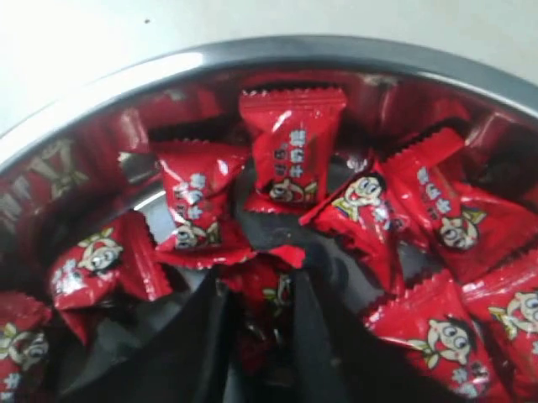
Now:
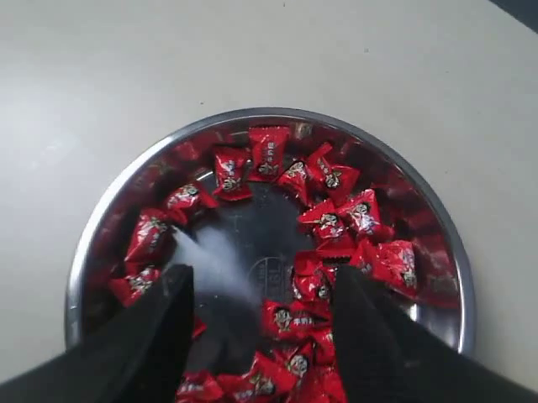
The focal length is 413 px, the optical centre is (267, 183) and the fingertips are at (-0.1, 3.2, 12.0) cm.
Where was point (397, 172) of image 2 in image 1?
out of view
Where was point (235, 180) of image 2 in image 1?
[204, 230]
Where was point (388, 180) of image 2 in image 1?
out of view
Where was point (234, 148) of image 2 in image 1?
[209, 138]
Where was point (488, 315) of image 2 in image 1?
out of view
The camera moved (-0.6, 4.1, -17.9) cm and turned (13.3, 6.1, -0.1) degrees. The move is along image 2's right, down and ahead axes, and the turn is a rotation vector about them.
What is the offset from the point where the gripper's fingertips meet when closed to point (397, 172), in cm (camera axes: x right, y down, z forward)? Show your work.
Match in image 1: out of view, so can't triangulate
Depth ≈ 27.6 cm
Right of the camera = (x − centre x) × depth ÷ focal length = (397 − 267) × 27.6 ÷ 413 = 8.7 cm
Down from the camera = (y − centre y) × depth ÷ focal length = (172 − 183) × 27.6 ÷ 413 = -0.7 cm
From the fingertips = (right, down, depth) − fingertips = (8.7, -0.7, 27.6) − (-0.1, 3.2, 12.0) = (8.8, -3.9, 15.6) cm
Would the fingertips close on that exact spot? no
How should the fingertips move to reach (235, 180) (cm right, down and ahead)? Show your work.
Match in image 1: (204, 230)
Lens distortion: small
With the camera's turn undone = (204, 230) rotated by (-13.3, -6.1, 0.1) degrees = (153, 334)
Disparity in y = 334 − 180 = 154 px
Pixels from centre = 334 − 183 = 151 px
Depth = (focal length × move down − pixels from centre × move ahead) ÷ disparity = (413 × 4.1 − 151 × (-17.9)) ÷ 154 = (1693.3 − (-2702.9)) ÷ 154 = 4396.2 ÷ 154 = 28.5 cm
Right of the camera = (x − centre x) × depth ÷ focal length = (235 − 267) × 28.5 ÷ 413 = -2.2 cm
Down from the camera = (y − centre y) × depth ÷ focal length = (180 − 183) × 28.5 ÷ 413 = -0.2 cm
From the fingertips = (right, down, depth) − fingertips = (-2.2, -0.2, 28.5) − (-0.1, 3.2, 12.0) = (-2.1, -3.4, 16.5) cm
Would the fingertips close on that exact spot? no
